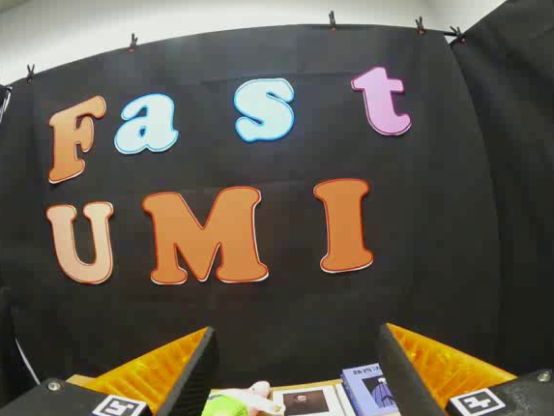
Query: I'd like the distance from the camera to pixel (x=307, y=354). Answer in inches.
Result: Roughly 34.4 in from the viewpoint.
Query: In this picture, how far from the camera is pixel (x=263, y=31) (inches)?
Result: The camera is 41.4 in from pixel (x=263, y=31).
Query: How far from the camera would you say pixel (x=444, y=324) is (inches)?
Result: Roughly 34.4 in.
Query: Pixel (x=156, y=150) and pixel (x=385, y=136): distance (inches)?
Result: It comes to 29.7 in.
